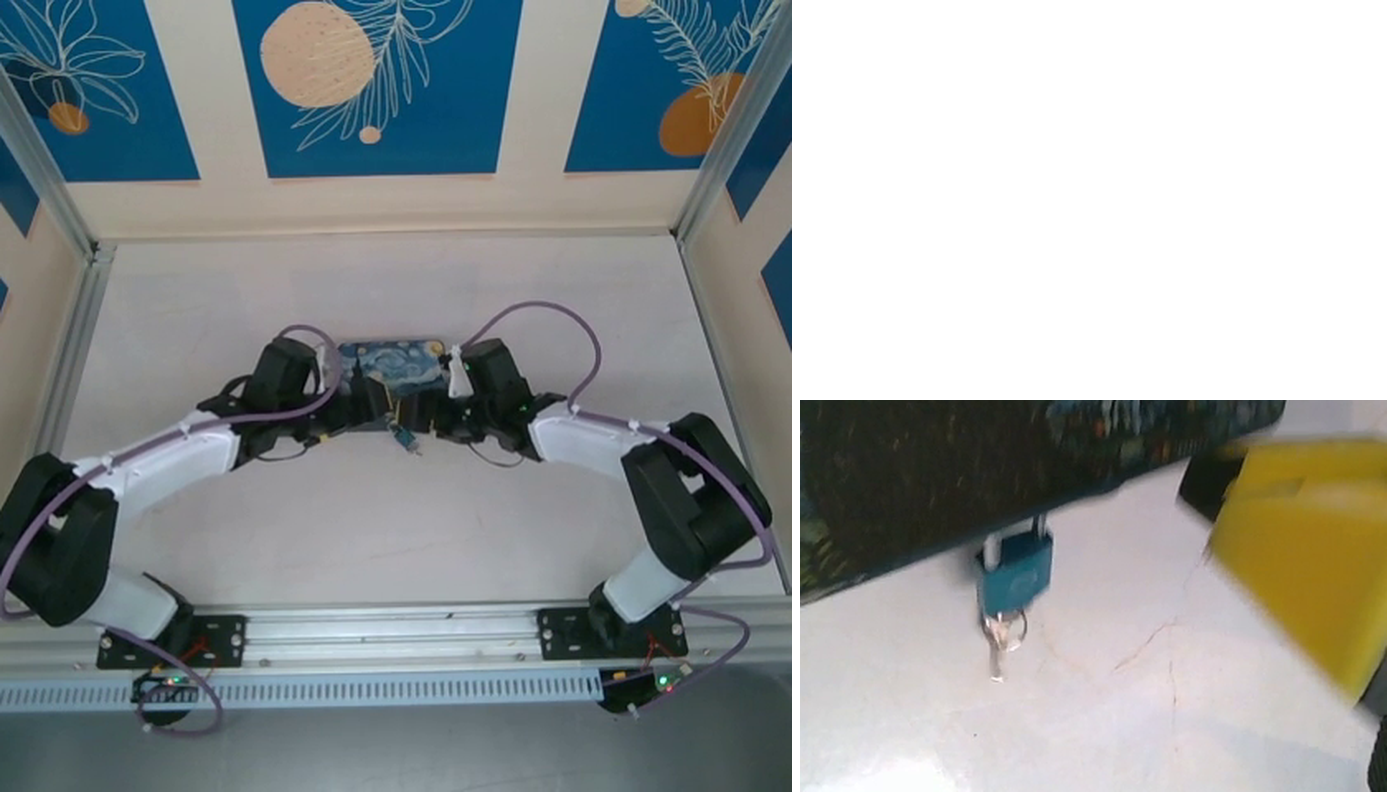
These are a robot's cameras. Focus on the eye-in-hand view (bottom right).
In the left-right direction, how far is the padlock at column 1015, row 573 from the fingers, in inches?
0.6 inches left.
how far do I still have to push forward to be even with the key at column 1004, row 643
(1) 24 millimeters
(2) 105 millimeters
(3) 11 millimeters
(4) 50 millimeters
2
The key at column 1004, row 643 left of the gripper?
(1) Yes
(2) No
1
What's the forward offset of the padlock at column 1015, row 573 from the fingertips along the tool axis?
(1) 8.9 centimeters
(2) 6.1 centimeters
1
